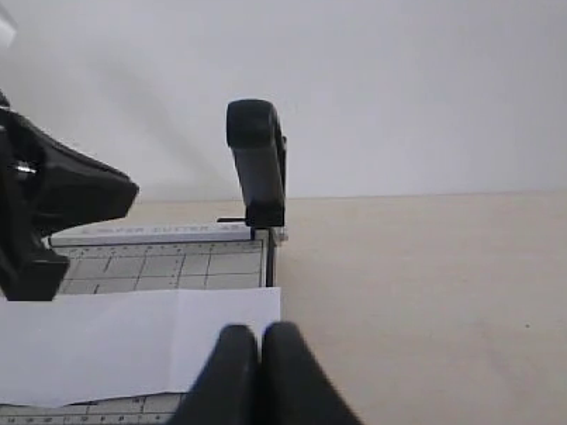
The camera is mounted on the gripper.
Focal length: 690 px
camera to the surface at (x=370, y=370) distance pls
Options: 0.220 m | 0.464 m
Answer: 0.464 m
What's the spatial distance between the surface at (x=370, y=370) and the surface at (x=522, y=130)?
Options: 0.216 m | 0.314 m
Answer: 0.314 m
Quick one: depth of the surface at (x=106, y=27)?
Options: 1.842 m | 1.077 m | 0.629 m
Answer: 0.629 m
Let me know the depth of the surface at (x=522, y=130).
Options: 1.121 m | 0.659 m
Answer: 0.659 m
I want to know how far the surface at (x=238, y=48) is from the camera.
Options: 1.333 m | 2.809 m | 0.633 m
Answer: 0.633 m
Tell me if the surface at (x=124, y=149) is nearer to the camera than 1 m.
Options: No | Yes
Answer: Yes
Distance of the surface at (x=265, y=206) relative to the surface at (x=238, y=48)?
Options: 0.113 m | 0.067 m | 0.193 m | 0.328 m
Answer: 0.328 m
